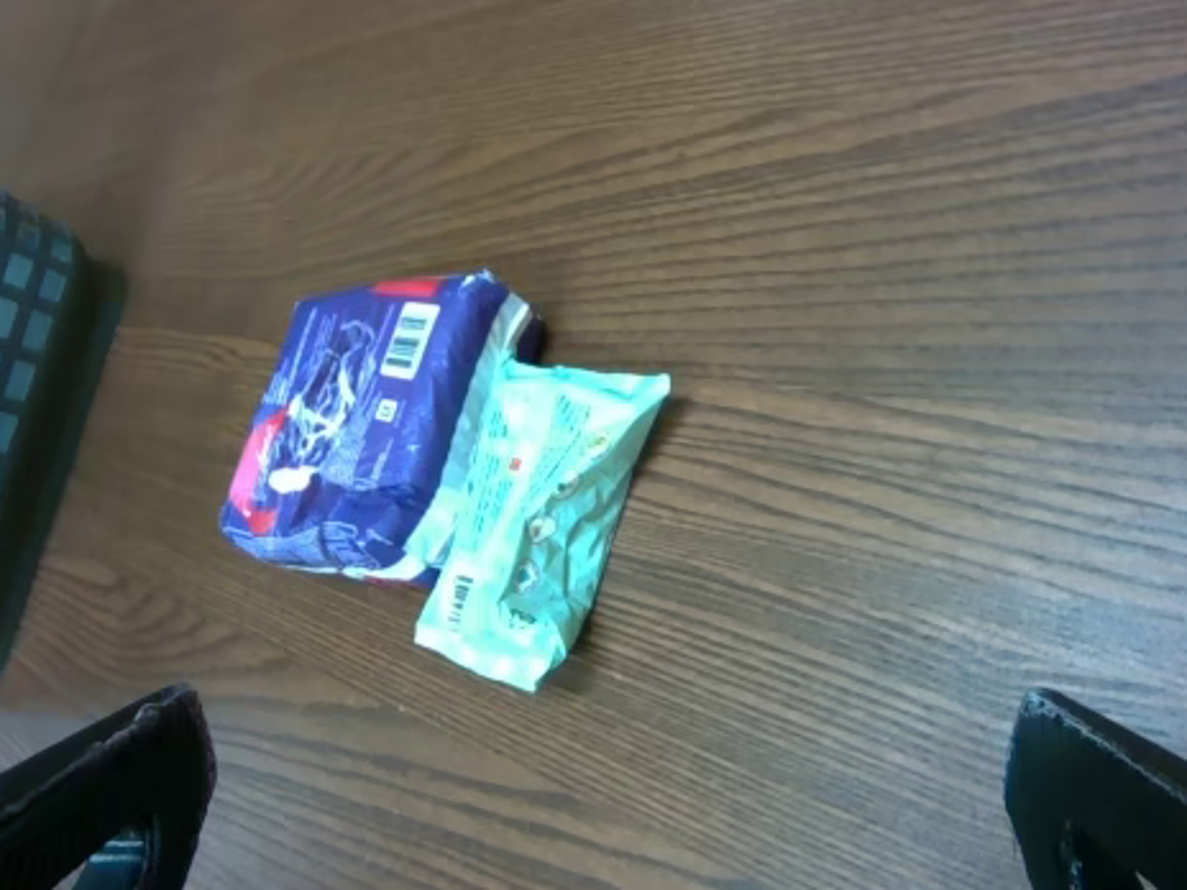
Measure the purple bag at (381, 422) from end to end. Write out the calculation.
Physical size ≈ 12.8 cm
Endpoints: (327, 572), (434, 279)
Size in pixels = sqrt((434 - 327)^2 + (572 - 279)^2) = 312 px
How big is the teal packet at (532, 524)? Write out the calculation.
Physical size ≈ 12.2 cm
Endpoints: (479, 674), (587, 370)
Size in pixels = sqrt((587 - 479)^2 + (674 - 370)^2) = 323 px
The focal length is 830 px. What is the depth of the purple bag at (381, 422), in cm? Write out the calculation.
Depth = focal length * physical size / size in pixels = 830 * 12.8 / 312 = 34.1 cm
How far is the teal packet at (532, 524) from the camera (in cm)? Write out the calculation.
Depth = focal length * physical size / size in pixels = 830 * 12.2 / 323 = 31.3 cm
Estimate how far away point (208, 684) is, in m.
0.439
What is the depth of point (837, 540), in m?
0.278
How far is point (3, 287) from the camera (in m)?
0.549
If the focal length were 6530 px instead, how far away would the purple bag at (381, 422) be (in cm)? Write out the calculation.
Depth = focal length * physical size / size in pixels = 6530 * 12.8 / 312 = 267.9 cm
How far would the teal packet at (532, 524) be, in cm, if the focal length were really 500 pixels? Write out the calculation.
Depth = focal length * physical size / size in pixels = 500 * 12.2 / 323 = 18.9 cm
